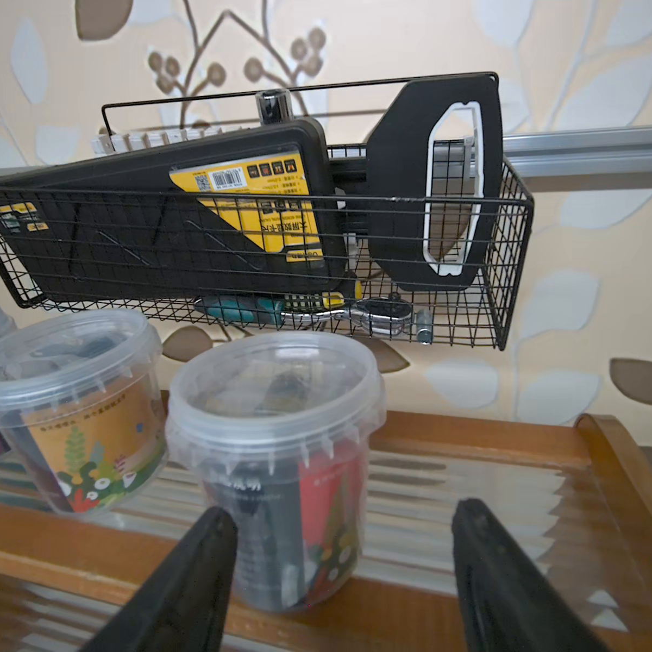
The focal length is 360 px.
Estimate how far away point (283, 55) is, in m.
0.336
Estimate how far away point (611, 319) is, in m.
0.358
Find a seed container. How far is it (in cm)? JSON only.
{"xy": [276, 463], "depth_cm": 9.6}
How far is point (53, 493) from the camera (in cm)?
15.1
